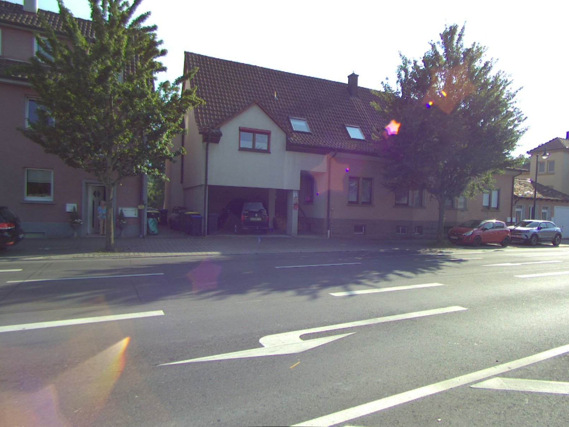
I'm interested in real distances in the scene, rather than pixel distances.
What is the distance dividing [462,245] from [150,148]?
53.0 ft

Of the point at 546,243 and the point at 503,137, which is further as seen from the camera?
the point at 546,243

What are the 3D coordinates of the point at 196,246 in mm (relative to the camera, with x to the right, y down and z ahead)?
(-3471, 1234, 13740)

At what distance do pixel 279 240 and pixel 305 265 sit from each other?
7.01 m

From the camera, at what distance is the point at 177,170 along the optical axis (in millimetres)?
21575

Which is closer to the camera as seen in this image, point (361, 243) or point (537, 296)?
point (537, 296)

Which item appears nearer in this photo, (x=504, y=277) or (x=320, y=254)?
(x=504, y=277)

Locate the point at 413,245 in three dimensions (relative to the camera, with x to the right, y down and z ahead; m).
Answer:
(6.42, 1.54, 17.45)

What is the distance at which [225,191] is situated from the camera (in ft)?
74.9

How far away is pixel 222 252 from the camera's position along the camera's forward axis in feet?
41.4

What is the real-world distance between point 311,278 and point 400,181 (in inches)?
449

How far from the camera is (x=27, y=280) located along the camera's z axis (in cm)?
729

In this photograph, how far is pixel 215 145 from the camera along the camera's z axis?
17022 mm

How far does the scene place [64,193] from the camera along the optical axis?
1448 cm

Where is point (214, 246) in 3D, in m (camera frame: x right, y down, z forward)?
(-2.79, 1.26, 13.95)

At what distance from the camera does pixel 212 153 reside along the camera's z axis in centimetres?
1694

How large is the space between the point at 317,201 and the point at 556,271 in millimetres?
11896

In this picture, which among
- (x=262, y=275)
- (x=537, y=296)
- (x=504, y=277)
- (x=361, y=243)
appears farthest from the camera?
(x=361, y=243)

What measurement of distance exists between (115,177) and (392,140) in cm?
1232

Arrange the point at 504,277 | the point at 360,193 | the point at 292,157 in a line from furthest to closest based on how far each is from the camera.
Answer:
the point at 360,193 > the point at 292,157 > the point at 504,277

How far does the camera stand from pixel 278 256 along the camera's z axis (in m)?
12.0

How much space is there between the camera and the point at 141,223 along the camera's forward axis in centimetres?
1578

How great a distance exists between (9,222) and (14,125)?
5144 mm
